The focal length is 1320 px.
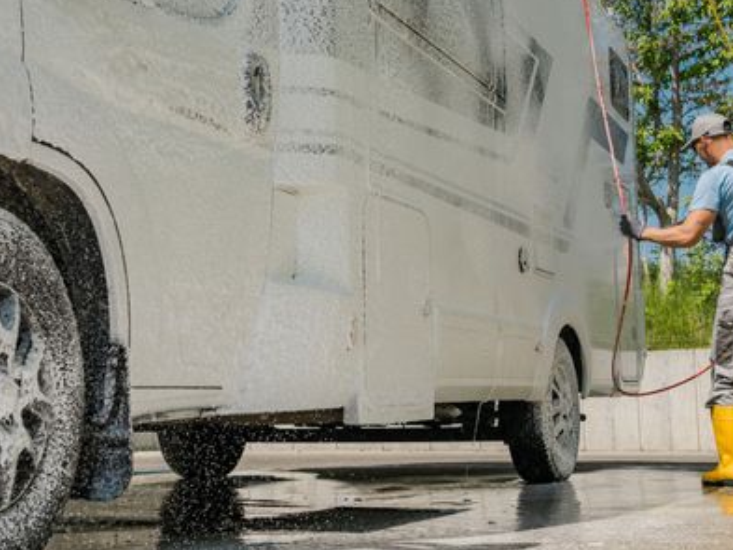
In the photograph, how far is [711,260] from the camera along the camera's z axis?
15.9m

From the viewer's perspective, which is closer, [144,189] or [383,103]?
[144,189]

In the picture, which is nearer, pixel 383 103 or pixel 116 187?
pixel 116 187

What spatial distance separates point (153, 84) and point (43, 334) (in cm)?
71

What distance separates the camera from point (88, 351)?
3219 millimetres

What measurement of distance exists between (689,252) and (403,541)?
12.5m

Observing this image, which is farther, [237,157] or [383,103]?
[383,103]

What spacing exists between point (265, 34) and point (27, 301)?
1.25 m

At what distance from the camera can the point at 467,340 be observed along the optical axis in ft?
17.4

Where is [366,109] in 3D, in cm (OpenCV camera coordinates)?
(0, -54, 430)

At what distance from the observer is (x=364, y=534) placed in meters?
4.43

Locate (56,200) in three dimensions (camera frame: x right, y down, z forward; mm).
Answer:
(-729, -176, 3104)

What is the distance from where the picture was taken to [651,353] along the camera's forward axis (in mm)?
12697

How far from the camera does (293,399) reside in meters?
3.92

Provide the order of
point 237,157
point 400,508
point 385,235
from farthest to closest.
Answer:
point 400,508
point 385,235
point 237,157

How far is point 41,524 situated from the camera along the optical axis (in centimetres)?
297

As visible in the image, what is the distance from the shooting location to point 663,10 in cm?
2418

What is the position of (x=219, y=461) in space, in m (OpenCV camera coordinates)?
(-0.83, 1.05, 7.45)

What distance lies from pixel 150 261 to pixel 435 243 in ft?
6.05

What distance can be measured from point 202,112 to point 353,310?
97 cm

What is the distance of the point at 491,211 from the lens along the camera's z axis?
18.5ft

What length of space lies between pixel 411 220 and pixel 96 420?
1779 millimetres

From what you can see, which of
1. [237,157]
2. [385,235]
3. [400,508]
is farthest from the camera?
[400,508]
